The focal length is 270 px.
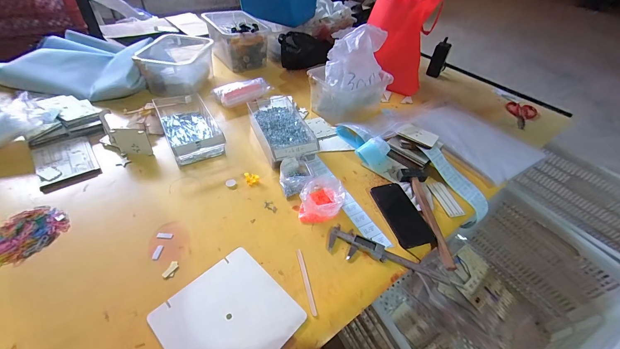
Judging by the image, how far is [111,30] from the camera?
1.724 metres

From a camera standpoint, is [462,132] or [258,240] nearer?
[258,240]

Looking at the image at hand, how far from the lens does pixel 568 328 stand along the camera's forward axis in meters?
0.804

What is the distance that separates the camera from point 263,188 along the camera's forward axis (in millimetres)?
635

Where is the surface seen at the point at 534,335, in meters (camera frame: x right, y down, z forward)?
(0.703, 0.504, 0.858)

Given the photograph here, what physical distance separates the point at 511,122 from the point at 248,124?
0.942m

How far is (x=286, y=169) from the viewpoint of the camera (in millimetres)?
652

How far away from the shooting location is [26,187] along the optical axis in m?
0.575

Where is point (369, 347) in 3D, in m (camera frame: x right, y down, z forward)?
(0.142, 0.415, 0.653)

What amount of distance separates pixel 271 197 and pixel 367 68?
467mm

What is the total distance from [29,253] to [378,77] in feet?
2.961

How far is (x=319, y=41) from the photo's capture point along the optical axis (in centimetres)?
124.5

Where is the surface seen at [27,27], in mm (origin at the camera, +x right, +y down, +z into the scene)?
(-1251, -652, 1209)

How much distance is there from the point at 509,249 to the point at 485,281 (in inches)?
5.80

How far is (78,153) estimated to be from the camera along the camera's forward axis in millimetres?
661

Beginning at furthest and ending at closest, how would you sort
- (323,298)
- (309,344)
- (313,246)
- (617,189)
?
(617,189)
(313,246)
(323,298)
(309,344)

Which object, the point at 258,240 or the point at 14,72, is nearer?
the point at 258,240

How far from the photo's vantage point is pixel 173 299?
44.1cm

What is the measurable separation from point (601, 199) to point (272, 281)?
4.276ft

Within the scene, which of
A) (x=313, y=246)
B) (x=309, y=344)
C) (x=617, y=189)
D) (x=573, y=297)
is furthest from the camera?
(x=617, y=189)

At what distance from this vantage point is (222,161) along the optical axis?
70.7 cm

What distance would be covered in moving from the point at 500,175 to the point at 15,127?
1.220m

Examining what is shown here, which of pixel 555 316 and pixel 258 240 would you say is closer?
pixel 258 240
